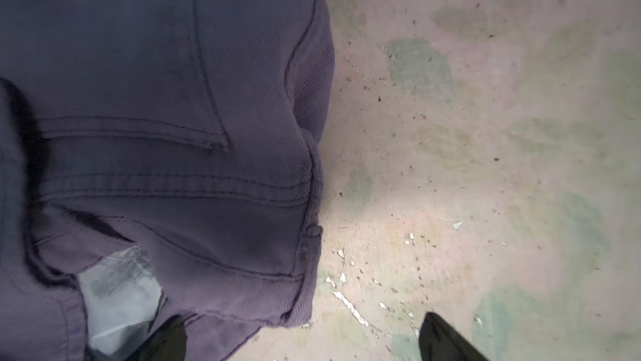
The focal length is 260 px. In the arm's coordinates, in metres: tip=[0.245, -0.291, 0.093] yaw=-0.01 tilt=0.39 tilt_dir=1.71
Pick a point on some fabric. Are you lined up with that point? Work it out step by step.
Fabric: pixel (135, 53)
Where the gripper would land: (303, 274)
Offset right in the image ≈ -0.073 m
Offset up in the image ≈ 0.097 m
Image right, in the arm's axes = (cos(yaw), sin(yaw)) = (cos(-0.01), sin(-0.01)) = (1.000, -0.010)
Image up, in the arm's axes = (-sin(yaw), cos(yaw)) = (0.010, 1.000)
Move = offset right * image right + offset up * image up = -0.073 * (1.000, -0.010) + 0.097 * (0.010, 1.000) = (-0.072, 0.098) m
New position = tip + move = (0.245, -0.291) + (-0.072, 0.098) = (0.173, -0.193) m
Distance to move = sqrt((-0.072)^2 + 0.098^2) = 0.122 m
Lined up (within 0.02 m)? 0.122 >= 0.02, so no
